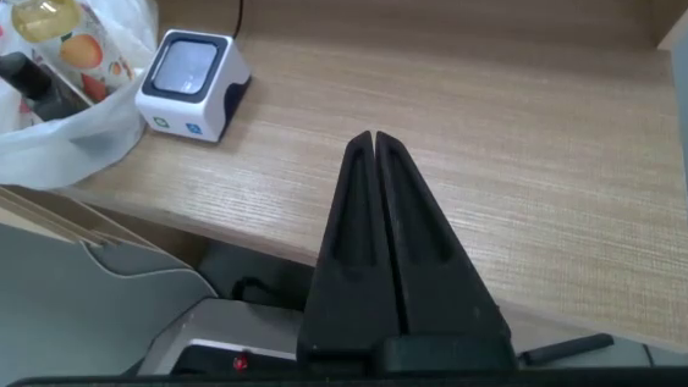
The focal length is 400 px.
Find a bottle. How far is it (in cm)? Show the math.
Position in the image: (55, 22)
Opposite edges: (38, 51), (83, 5)
Span in the image = √((83 − 38)² + (51 − 5)²) = 64 px
True span ≈ 6.9 cm
Distance = focal length × true span / span in the image = 400 × 6.9 / 64 = 43.1 cm
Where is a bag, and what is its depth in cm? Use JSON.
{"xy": [17, 150], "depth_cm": 39.9}
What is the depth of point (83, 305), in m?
1.154
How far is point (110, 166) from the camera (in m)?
0.479
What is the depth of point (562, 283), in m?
0.371
